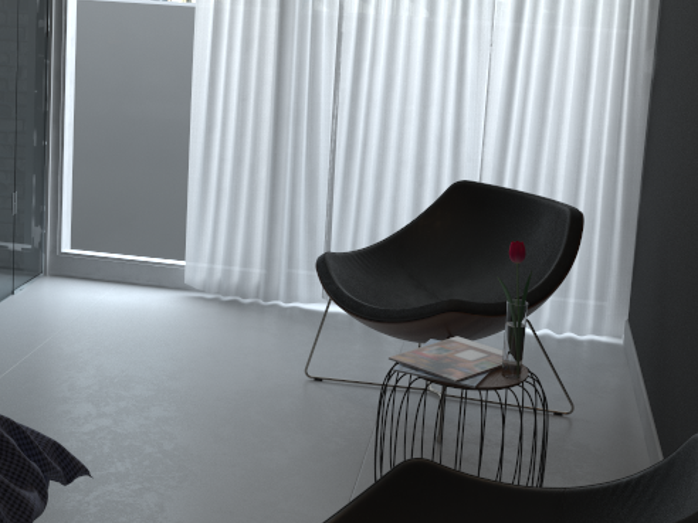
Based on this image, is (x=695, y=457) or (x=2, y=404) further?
(x=2, y=404)

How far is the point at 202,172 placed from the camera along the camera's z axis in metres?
5.27

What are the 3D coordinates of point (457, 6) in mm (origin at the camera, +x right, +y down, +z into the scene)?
(434, -1022, 4991)

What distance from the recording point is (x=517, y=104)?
5.05 meters

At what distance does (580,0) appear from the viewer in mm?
4934

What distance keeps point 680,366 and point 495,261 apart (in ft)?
3.50

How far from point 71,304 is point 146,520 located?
199 cm

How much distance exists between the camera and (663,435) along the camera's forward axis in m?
3.81

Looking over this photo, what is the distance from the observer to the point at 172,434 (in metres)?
3.91

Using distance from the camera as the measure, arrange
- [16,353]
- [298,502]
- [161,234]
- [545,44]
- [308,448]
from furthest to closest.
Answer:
[161,234], [545,44], [16,353], [308,448], [298,502]

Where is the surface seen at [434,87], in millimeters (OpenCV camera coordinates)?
(347, -709, 5080)

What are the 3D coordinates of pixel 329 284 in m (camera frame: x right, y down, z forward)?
(-0.07, 0.07, 4.25)

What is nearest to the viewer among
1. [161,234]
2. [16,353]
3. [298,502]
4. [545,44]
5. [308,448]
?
[298,502]

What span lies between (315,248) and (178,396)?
1.25m

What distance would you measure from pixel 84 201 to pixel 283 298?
1004 mm

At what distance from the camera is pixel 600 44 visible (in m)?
4.95

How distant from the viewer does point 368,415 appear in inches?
165

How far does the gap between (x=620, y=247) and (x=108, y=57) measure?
2293mm

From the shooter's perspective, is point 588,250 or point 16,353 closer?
point 16,353

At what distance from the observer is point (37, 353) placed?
14.9ft

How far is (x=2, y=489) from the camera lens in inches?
90.3

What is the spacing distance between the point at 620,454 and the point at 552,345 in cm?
109

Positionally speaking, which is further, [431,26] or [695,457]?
[431,26]
